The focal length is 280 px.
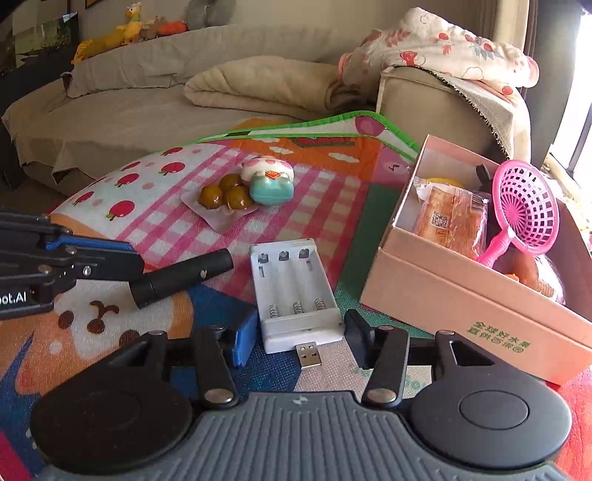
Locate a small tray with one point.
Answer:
(222,214)

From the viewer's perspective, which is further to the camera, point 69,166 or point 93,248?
point 69,166

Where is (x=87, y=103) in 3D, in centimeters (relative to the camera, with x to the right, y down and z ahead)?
(-115.7, -79.3, 100.1)

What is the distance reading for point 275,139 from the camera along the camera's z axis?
1.181 ft

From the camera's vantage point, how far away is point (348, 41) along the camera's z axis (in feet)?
2.48

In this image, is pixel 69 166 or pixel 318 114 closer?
pixel 318 114

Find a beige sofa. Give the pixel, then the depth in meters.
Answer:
(148, 92), 0.975 meters

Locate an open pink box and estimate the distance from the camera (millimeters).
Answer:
(462, 292), 131 millimeters

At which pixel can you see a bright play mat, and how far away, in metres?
(166,185), 0.266 metres

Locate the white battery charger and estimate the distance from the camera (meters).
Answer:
(296,289), 0.161 meters

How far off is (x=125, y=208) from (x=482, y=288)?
303mm

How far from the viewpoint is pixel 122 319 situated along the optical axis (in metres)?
0.16

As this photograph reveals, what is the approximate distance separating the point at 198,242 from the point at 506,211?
266mm

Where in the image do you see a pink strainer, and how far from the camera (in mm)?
(525, 211), 190 mm

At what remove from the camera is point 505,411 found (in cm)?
4.1

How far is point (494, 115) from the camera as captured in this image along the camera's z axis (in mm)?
269

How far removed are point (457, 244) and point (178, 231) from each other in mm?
221

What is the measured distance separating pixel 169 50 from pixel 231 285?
1.39 meters

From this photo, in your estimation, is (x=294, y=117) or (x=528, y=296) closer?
(x=528, y=296)

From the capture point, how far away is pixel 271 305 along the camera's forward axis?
152mm

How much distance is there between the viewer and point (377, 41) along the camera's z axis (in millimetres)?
394

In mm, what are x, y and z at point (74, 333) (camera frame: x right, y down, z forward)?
(-160, 60, 140)

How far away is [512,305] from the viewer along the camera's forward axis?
120 mm
